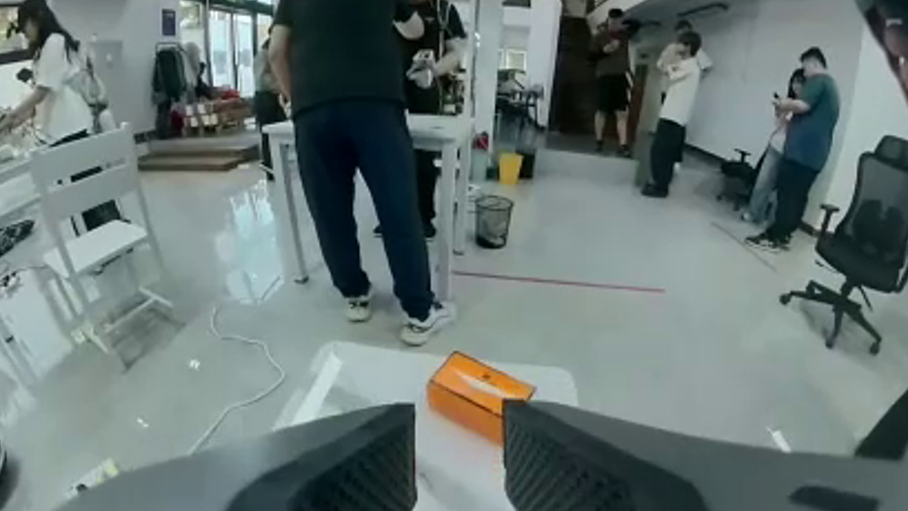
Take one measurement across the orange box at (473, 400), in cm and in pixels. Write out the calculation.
Real span ≈ 10.2 cm
Endpoints: (461, 426), (490, 368)
Apparent span = √((490 - 461)² + (426 - 368)²) = 65 px
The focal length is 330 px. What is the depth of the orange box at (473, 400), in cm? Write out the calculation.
Depth = focal length · real span / apparent span = 330 · 10.2 / 65 = 51.8 cm
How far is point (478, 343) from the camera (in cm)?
129.9
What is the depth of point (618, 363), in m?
1.22
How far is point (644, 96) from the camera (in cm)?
500.3
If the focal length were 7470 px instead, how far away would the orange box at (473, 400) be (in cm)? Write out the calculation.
Depth = focal length · real span / apparent span = 7470 · 10.2 / 65 = 1172.2 cm
